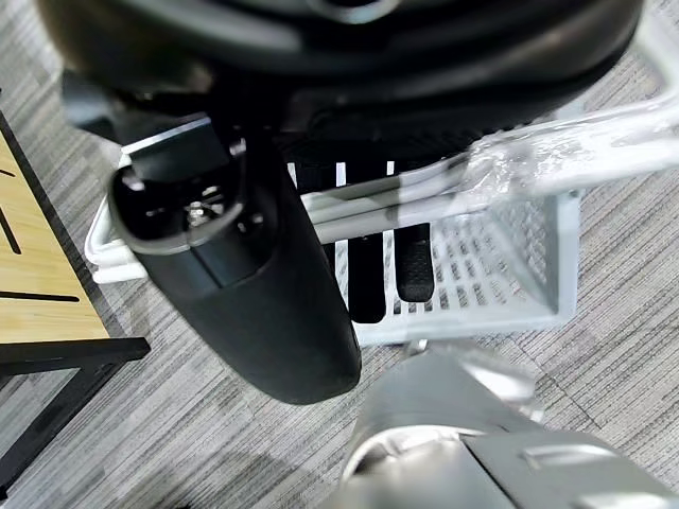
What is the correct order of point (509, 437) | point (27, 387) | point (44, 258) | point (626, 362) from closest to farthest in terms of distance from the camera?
point (509, 437) < point (626, 362) < point (44, 258) < point (27, 387)

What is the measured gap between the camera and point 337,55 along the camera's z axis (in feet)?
0.149

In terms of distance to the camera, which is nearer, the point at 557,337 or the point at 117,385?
the point at 557,337

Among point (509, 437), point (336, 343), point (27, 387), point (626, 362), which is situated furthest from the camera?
point (27, 387)

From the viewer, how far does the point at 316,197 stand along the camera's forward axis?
107 millimetres

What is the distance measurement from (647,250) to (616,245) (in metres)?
0.045

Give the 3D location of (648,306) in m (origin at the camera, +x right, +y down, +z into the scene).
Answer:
(0.517, 0.071, 0.528)

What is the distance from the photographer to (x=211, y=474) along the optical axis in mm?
683

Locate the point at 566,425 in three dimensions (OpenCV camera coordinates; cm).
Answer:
(38.1, 26.9, 53.2)

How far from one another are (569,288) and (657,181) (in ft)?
1.717

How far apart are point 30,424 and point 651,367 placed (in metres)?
1.325

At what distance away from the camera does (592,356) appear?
1.762 ft

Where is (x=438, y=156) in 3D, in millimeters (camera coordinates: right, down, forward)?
(28, -30, 89)

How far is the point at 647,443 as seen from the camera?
499mm

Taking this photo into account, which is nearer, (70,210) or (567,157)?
(567,157)

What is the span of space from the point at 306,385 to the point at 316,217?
0.052m

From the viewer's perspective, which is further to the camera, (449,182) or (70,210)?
(70,210)

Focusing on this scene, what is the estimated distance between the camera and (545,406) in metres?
0.543

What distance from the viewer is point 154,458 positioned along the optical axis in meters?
0.724

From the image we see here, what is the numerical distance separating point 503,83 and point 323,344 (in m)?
0.060

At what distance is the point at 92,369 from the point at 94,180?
0.515 metres

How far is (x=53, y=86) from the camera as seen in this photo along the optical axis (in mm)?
1021

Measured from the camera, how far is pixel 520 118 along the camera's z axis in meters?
0.063
